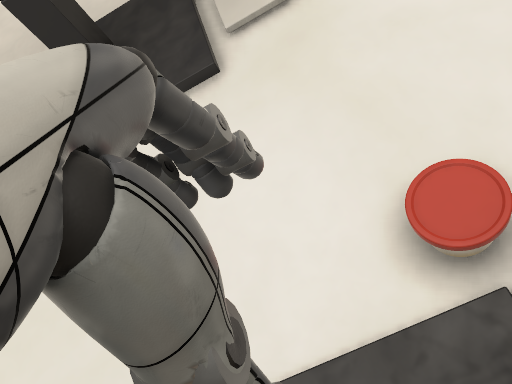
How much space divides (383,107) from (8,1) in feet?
1.565

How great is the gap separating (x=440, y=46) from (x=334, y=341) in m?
0.339

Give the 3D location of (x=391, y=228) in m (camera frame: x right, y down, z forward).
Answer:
(0.128, 0.035, 0.445)

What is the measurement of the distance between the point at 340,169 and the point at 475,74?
169mm

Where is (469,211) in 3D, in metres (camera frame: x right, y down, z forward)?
(0.170, 0.015, 0.374)

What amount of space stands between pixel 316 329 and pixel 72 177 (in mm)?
380

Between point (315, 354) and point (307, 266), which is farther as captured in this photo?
point (307, 266)

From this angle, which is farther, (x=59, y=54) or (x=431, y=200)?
(x=431, y=200)

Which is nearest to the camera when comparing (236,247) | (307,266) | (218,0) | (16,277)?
(16,277)

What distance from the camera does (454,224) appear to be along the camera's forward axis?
374 mm

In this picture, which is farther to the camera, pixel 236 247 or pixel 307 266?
pixel 236 247

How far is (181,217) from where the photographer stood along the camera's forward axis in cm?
9.5

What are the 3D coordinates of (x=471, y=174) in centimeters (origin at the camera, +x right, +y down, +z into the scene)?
(17.7, -1.4, 38.7)

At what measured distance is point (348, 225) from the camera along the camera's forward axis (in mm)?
464

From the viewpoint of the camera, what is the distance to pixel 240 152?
19.8cm

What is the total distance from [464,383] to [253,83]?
0.417m

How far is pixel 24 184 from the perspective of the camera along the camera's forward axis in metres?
0.070

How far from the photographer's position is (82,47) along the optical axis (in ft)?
0.370

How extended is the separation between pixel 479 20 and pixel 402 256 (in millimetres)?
285

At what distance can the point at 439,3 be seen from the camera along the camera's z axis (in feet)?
1.806

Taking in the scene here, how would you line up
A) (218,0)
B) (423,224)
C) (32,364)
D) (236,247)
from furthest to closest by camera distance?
1. (218,0)
2. (32,364)
3. (236,247)
4. (423,224)

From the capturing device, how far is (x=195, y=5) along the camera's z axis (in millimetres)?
738

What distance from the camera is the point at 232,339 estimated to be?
0.112 metres
